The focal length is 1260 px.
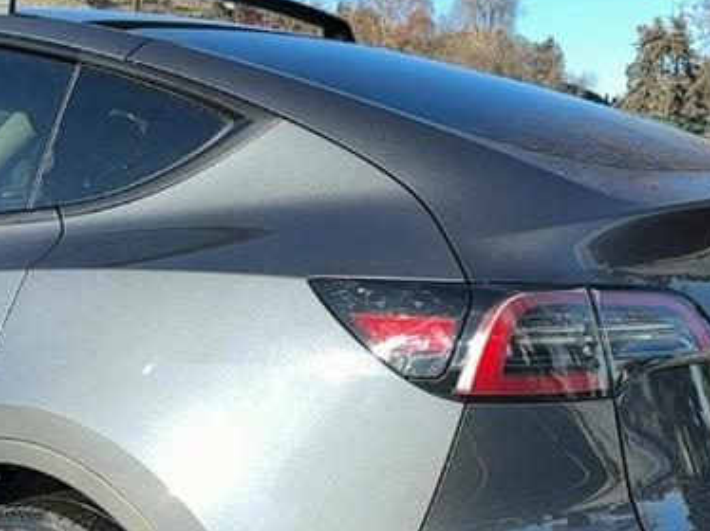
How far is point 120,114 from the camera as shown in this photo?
246 cm

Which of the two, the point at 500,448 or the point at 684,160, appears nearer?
the point at 500,448

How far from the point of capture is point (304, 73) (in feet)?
8.29

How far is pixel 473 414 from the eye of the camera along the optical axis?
1926mm

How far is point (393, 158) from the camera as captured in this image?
218cm

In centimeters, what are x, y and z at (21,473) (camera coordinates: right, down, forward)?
(-64, 39, 233)

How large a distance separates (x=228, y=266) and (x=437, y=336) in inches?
14.9

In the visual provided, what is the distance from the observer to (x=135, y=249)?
7.29 feet

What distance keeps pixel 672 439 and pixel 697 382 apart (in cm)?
12

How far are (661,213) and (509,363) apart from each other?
413 millimetres

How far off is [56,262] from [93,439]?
0.38 m

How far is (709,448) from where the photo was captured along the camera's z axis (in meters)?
2.16

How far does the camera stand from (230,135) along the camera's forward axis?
2.31 metres

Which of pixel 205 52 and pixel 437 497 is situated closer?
pixel 437 497

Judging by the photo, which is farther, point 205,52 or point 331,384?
point 205,52

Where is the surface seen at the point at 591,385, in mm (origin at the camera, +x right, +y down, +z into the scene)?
(360, 189, 2005)

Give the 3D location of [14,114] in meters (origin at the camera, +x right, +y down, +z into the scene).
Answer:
(-0.71, -0.32, 2.62)

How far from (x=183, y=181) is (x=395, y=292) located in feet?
1.70

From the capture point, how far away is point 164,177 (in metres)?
2.32

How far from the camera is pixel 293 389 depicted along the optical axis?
197 centimetres

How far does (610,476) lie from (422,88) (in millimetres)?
990
